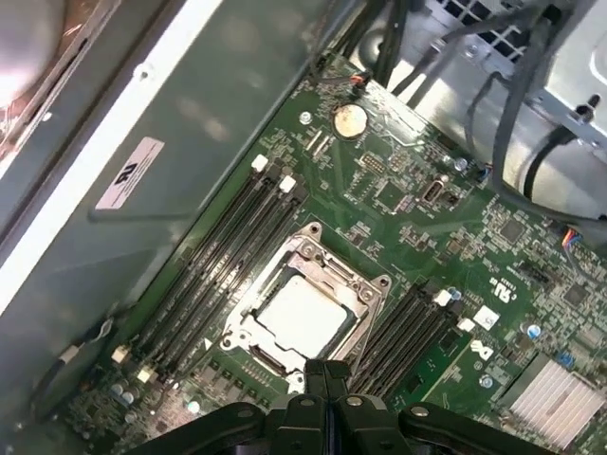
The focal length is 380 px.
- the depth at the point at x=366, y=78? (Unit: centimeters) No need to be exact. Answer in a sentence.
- Seen from the camera, the point at x=366, y=78 lies at a depth of 22 centimeters.
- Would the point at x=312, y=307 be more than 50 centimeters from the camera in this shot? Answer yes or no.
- no
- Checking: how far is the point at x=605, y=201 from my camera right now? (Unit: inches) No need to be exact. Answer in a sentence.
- The z-distance from the camera to the point at x=605, y=201 is 10 inches.
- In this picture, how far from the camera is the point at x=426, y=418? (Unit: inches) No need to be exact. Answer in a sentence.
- In camera coordinates, the point at x=426, y=418 has a depth of 4 inches.
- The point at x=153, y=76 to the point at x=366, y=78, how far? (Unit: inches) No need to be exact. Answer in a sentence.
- The segment joining the point at x=153, y=76 and the point at x=366, y=78 has a length of 6 inches.
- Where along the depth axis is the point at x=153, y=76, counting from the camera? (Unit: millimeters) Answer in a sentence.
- The point at x=153, y=76 has a depth from the camera of 90 millimeters.
